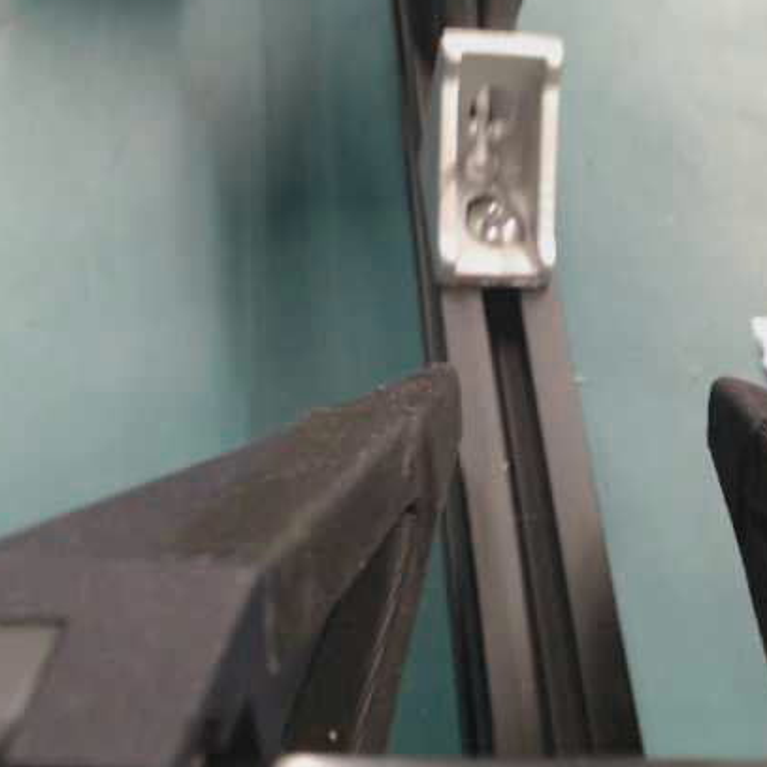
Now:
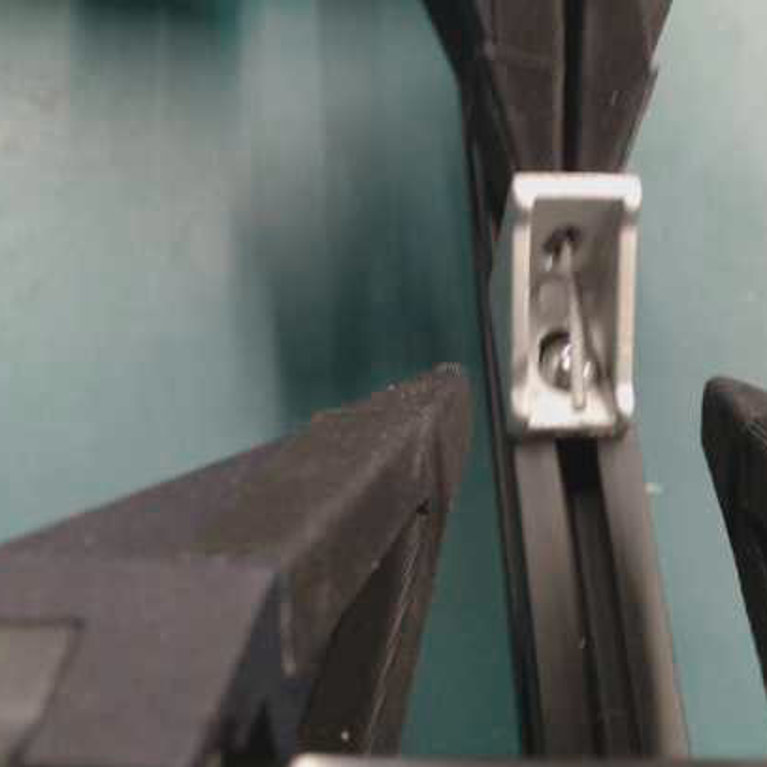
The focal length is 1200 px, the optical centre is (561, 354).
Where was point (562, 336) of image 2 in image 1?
[488, 199]
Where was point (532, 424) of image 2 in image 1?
[458, 270]
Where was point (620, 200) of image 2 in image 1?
[543, 59]
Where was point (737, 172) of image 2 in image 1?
[658, 115]
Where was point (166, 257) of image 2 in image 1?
[106, 160]
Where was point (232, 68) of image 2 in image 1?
[175, 4]
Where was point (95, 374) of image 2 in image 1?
[33, 258]
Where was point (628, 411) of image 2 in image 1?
[550, 263]
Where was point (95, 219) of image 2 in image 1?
[37, 125]
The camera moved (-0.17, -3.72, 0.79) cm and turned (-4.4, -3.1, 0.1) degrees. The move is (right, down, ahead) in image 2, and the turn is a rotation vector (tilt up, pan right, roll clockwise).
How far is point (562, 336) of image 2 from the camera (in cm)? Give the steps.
Same point in image 1: (488, 199)
Lens distortion: small
With the camera's turn undone = (488, 199) rotated by (4.4, 3.1, -0.1) degrees = (552, 105)
Shift in y = 105 − 336 = -231 px
Pixels from centre = 105 − 354 = -249 px
Depth = (focal length × move down − pixels from centre × move ahead) / shift = (1200 × (-3.72) − (-249) × 0.79) / (-231) = (-4464 − (-196.71)) / (-231) = -4267.29 / (-231) = 18.5 cm
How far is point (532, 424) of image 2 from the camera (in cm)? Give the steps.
Same point in image 1: (458, 270)
Lens distortion: small
With the camera's turn undone = (458, 270) rotated by (4.4, 3.1, -0.1) degrees = (522, 177)
Shift in y = 177 − 424 = -247 px
Pixels from centre = 177 − 354 = -177 px
Depth = (focal length × move down − pixels from centre × move ahead) / shift = (1200 × (-3.72) − (-177) × 0.79) / (-247) = (-4464 − (-139.83)) / (-247) = -4324.17 / (-247) = 17.5 cm
